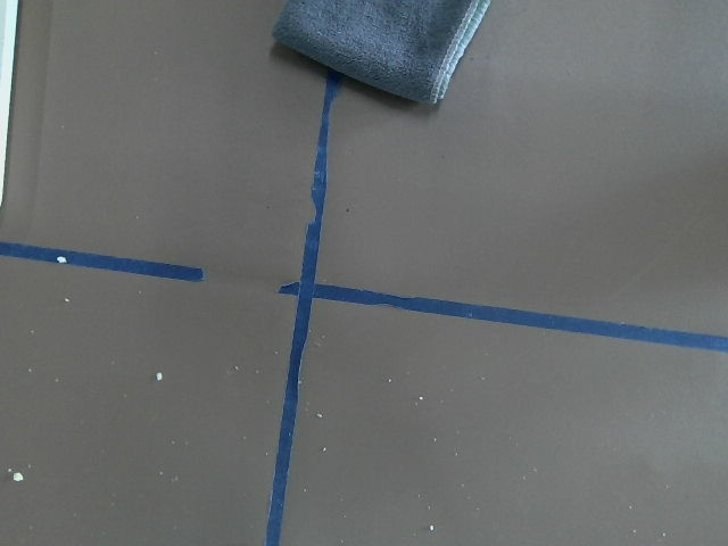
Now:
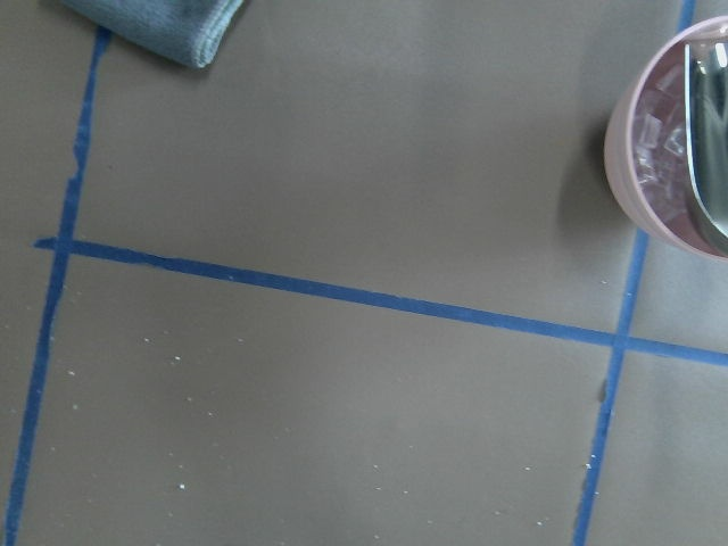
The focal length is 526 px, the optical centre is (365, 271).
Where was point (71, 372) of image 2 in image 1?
[319, 414]
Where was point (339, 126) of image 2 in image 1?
[576, 150]
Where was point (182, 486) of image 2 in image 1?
[431, 527]
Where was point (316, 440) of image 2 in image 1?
[566, 480]
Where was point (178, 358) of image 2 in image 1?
[421, 398]
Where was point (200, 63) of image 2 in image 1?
[436, 99]
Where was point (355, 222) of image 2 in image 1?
[598, 249]
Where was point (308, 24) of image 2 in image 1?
[539, 46]
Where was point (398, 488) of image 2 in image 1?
[655, 529]
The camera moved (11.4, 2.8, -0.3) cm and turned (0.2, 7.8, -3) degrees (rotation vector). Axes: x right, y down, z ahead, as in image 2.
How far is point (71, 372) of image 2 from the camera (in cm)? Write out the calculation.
In image 1: (319, 414)
Lens distortion: small
Without the rotation = (319, 414) rotated by (-0.2, -7.8, 3) degrees = (238, 415)
Shift in x = 238 - 71 = 167 px
Pixels from centre = 238 - 365 = -127 px
Depth = (focal length * move right - pixels from centre * move ahead) / shift = (526 * 11.4 - (-127) * (-0.3)) / 167 = (5996.4 - 38.1) / 167 = 5958.3 / 167 = 35.7 cm
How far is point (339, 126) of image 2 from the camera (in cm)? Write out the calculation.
In image 1: (576, 150)
Lens distortion: small
Without the rotation = (576, 150) rotated by (-0.2, -7.8, 3) degrees = (502, 166)
Shift in x = 502 - 339 = 163 px
Pixels from centre = 502 - 365 = 137 px
Depth = (focal length * move right - pixels from centre * move ahead) / shift = (526 * 11.4 - 137 * (-0.3)) / 163 = (5996.4 - (-41.1)) / 163 = 6037.5 / 163 = 37.0 cm
